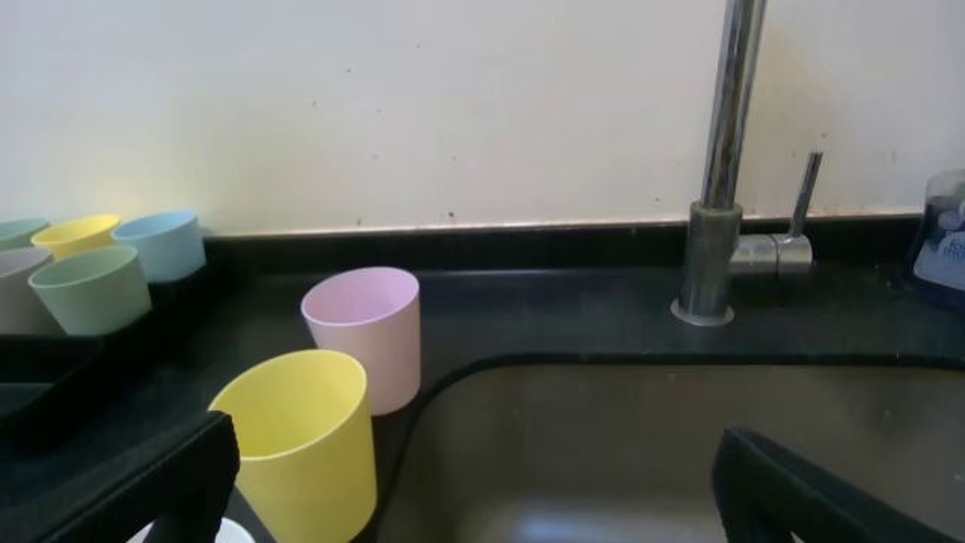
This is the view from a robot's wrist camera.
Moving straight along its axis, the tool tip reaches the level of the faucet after 10 inches.
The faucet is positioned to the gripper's right.
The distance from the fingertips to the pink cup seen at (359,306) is 10 inches.
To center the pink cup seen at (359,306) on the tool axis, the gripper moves 4 inches to the left and 4 inches down.
